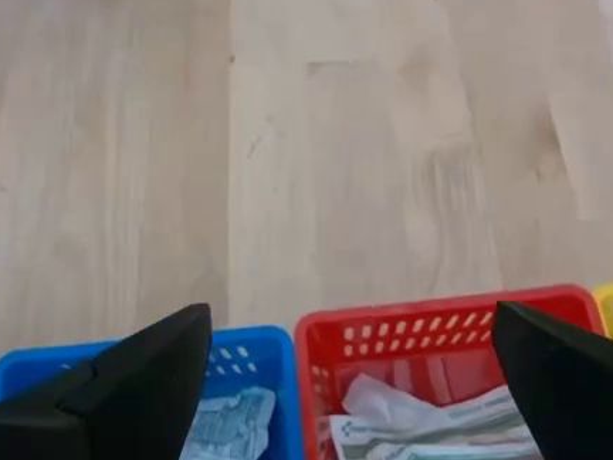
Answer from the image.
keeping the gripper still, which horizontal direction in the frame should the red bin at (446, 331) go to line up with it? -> left
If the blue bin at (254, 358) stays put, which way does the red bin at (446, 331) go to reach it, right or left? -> left
